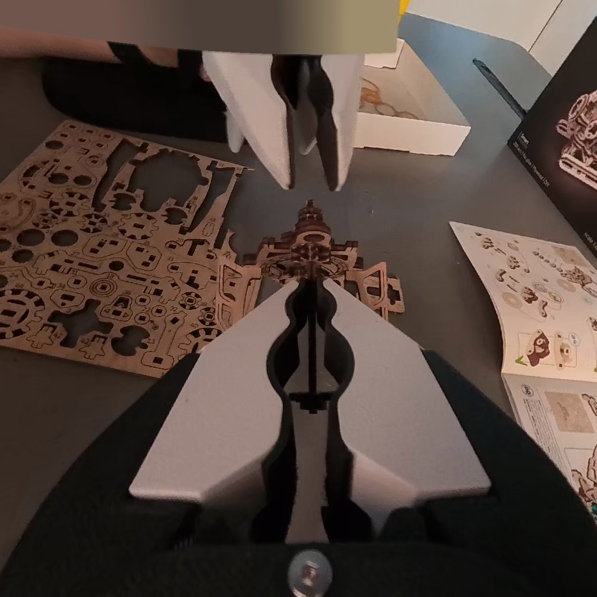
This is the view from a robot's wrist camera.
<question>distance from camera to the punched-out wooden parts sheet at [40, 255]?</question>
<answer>0.216 m</answer>
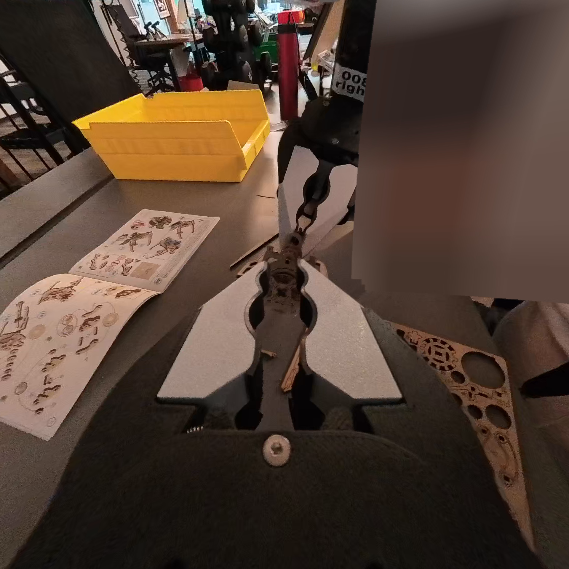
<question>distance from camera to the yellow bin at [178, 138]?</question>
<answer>0.393 m</answer>
